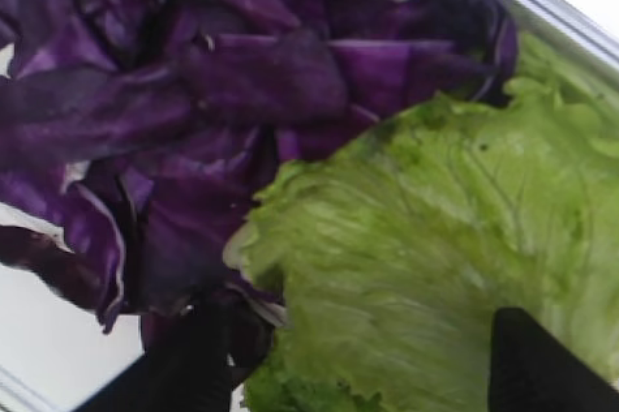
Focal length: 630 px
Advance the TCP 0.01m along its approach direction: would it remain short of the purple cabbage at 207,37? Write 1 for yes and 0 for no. 1
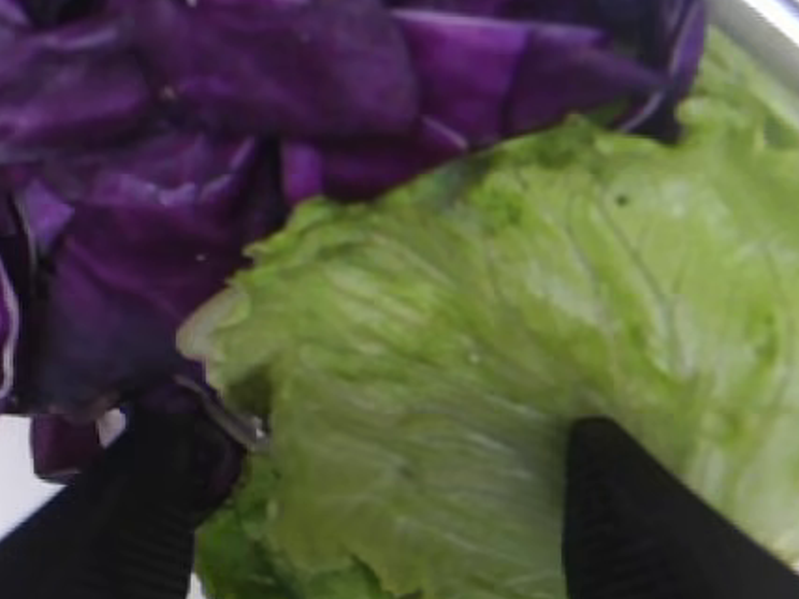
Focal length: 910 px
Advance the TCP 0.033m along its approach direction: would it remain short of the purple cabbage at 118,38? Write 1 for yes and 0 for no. 0
